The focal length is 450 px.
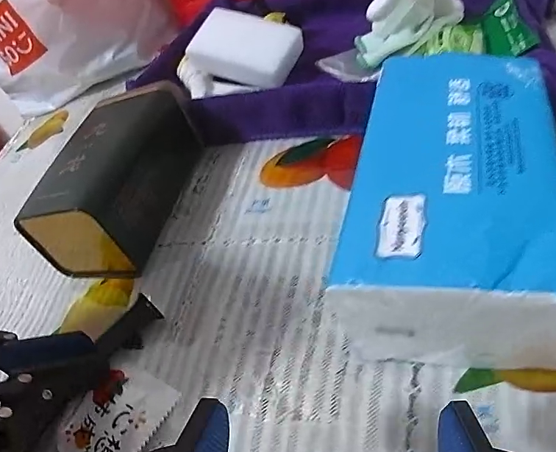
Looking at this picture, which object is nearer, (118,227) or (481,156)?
(481,156)

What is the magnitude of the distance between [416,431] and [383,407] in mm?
17

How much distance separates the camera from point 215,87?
0.366 m

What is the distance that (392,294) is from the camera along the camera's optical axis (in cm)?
14.2

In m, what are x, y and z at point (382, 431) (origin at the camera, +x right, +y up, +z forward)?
(0.040, -0.079, 0.160)

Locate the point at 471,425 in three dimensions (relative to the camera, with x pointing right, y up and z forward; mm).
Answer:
(46, -47, 94)

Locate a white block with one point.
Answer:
(244, 46)

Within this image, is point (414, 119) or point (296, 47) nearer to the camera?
point (414, 119)

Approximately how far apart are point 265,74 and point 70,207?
17.7 cm

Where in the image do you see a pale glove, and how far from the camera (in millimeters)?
(413,2), 290 millimeters

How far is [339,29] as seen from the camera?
406 millimetres

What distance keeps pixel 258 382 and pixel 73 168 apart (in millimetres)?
172

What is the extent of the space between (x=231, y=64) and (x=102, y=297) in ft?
0.647

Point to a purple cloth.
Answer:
(294, 108)

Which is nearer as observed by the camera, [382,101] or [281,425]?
[281,425]

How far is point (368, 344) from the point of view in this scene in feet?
0.563

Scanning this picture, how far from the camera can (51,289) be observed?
0.295m

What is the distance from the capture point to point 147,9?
0.495 meters

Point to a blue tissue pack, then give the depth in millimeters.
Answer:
[457, 190], 153 millimeters

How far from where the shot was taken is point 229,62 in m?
0.340

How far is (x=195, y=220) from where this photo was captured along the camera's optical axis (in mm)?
285
